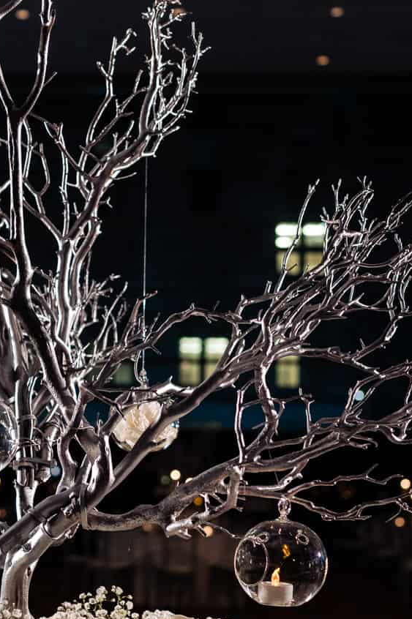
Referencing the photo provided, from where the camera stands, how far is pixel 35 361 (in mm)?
2264

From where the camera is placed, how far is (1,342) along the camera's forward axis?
7.38ft

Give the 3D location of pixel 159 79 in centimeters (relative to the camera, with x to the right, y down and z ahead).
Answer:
(-8, -39, 214)

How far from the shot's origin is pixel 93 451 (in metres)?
1.93

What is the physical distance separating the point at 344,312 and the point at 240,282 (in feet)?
35.2

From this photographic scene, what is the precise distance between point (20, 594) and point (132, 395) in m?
0.40

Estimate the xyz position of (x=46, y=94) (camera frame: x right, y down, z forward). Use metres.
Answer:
(-1.63, -2.18, 12.64)

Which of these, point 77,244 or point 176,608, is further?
point 176,608

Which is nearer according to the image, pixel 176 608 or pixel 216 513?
pixel 216 513

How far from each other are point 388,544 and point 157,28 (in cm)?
1055

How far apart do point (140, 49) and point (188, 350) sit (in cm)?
294

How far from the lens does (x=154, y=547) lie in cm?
1058

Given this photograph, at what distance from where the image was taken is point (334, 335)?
11.6 m

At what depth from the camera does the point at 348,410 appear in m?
2.02

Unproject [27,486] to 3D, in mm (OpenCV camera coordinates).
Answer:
(-317, 314, 2155)

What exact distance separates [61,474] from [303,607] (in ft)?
30.4

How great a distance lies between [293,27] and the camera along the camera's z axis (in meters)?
10.9

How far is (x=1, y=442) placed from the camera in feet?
7.18

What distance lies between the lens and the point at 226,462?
1.93 m

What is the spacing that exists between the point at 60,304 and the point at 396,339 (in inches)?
412
